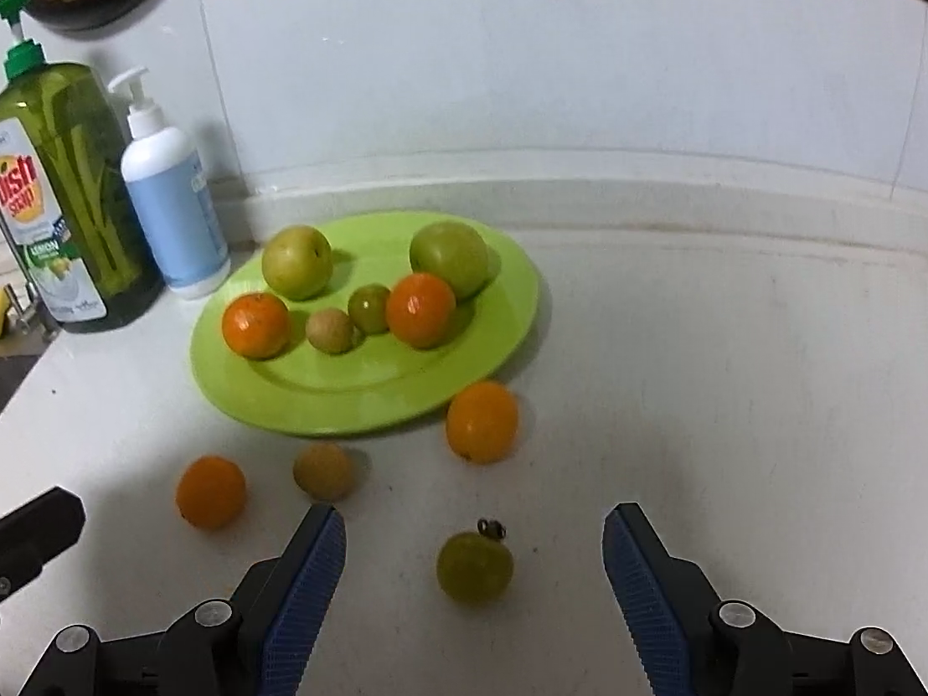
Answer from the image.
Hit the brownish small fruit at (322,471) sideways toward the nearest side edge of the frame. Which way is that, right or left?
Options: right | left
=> left
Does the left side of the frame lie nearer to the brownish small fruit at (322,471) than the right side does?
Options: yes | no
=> yes
